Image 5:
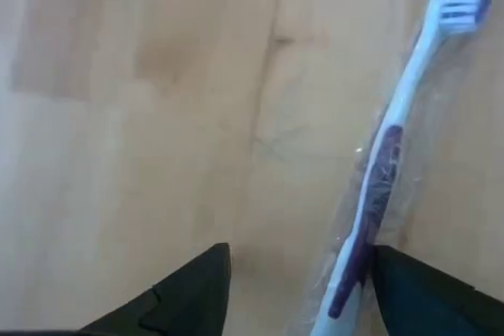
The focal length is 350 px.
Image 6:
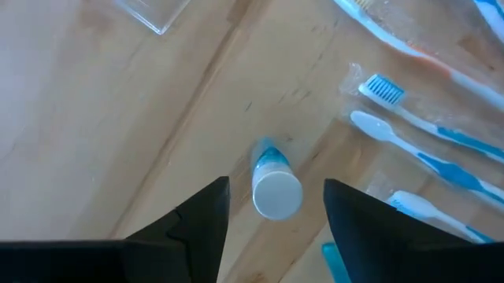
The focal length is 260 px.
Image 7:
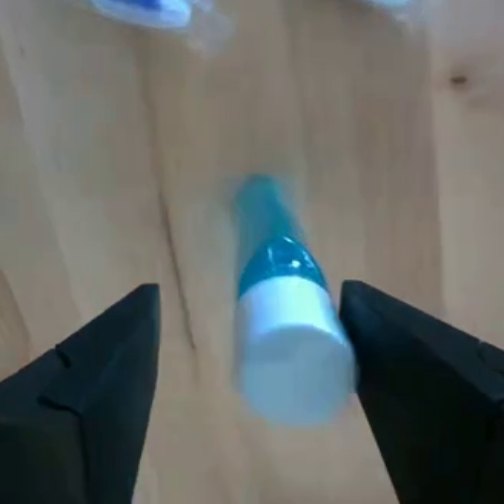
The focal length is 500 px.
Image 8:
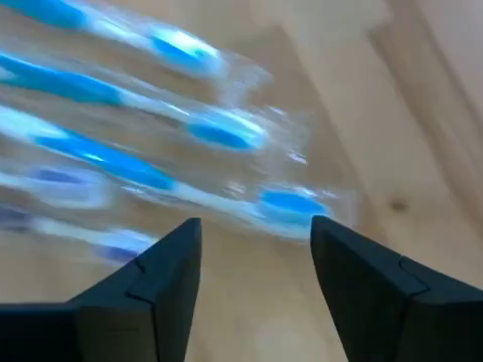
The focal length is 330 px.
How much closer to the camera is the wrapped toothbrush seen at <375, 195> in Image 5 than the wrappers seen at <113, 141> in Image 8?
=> 4.7 cm
